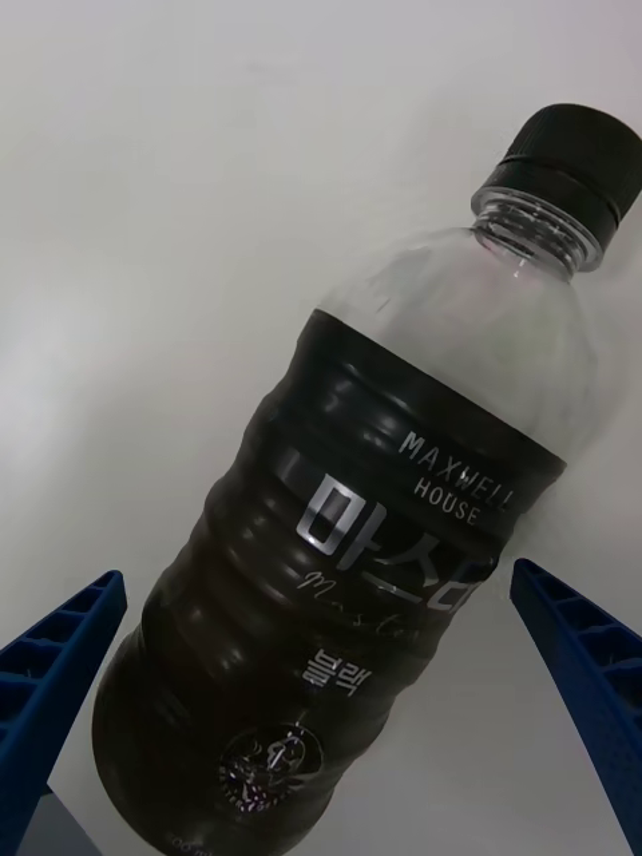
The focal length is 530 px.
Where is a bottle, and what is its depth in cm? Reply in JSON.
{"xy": [404, 438], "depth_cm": 9.8}
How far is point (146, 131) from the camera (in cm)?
22.0
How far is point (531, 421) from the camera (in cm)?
10.3
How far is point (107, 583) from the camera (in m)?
0.135
